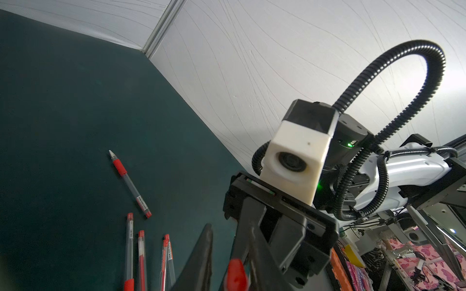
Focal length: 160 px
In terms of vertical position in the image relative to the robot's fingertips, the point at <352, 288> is further down.
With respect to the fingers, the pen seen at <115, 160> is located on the left.
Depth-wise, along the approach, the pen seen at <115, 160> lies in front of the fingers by 184 mm.
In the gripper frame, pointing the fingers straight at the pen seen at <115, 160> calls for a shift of 206 mm left and 73 mm down.
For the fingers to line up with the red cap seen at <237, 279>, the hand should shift 3 mm right.
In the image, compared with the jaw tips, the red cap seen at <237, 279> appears lower.
